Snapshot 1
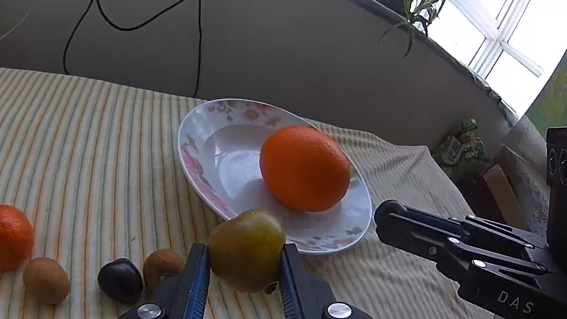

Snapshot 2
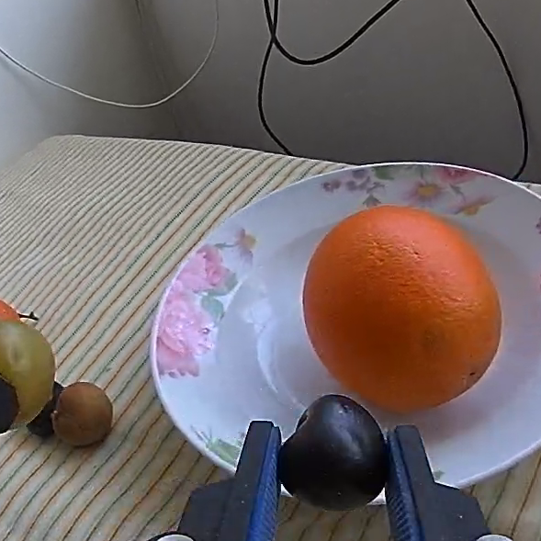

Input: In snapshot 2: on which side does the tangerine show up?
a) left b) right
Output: b)
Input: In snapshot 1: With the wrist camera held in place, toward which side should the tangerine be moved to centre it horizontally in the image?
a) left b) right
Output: b)
